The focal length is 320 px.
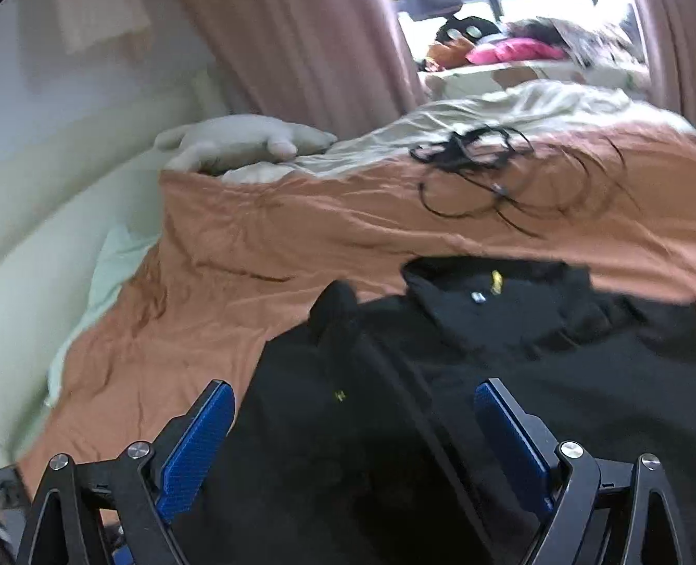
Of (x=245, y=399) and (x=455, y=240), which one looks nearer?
(x=245, y=399)

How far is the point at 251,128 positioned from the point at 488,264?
0.823 m

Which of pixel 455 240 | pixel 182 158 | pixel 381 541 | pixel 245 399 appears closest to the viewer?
pixel 381 541

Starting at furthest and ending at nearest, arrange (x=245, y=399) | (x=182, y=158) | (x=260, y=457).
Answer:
(x=182, y=158)
(x=245, y=399)
(x=260, y=457)

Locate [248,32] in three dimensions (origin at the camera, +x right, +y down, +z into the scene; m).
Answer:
(-0.453, -1.134, 1.071)

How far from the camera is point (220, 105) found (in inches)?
52.22

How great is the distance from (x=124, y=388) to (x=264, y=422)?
1.281 ft

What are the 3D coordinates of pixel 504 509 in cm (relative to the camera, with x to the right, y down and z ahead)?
(11.9, 17.2, 17.8)

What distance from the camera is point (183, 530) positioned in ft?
0.754

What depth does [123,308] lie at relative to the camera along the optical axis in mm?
680

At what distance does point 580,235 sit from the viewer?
39.0 cm

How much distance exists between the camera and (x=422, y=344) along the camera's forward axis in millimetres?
350

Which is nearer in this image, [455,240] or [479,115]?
[455,240]

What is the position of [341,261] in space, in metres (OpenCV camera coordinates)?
(-0.011, -0.036, 0.555)

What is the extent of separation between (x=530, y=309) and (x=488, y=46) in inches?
58.58

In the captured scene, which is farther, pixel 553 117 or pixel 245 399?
pixel 553 117

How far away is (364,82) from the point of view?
3.775 ft

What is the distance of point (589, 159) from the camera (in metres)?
0.413

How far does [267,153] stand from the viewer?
901 millimetres

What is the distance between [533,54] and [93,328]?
185.2 cm

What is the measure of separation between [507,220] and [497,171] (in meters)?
0.106

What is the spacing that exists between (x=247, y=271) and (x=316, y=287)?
19.3 cm

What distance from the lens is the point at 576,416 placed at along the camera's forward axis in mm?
211
